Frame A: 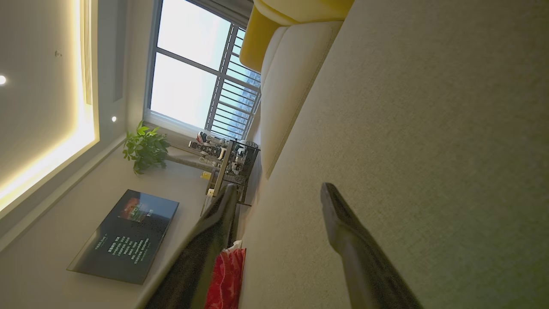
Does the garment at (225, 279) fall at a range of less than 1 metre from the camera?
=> yep
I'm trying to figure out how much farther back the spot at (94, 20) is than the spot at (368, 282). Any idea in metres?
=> Approximately 2.32 metres.
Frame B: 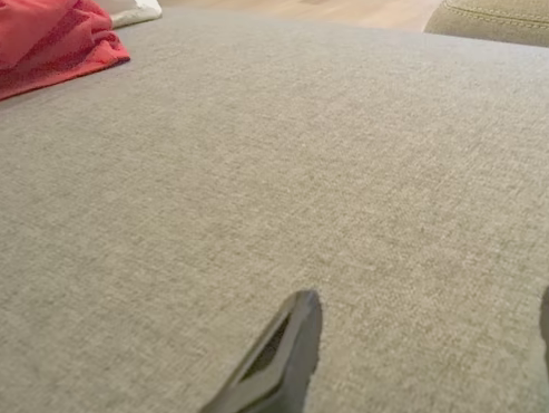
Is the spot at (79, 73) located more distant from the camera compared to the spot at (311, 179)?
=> yep
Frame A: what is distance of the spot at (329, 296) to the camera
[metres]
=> 0.20 metres, roughly.
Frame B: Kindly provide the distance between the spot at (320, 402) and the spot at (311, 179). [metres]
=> About 0.08 metres, straight-line.
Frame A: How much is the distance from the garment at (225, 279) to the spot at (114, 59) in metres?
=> Approximately 4.03 metres.
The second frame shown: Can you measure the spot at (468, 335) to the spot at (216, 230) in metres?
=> Roughly 0.08 metres in a straight line.
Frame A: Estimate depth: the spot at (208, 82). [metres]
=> Around 3.97 metres.
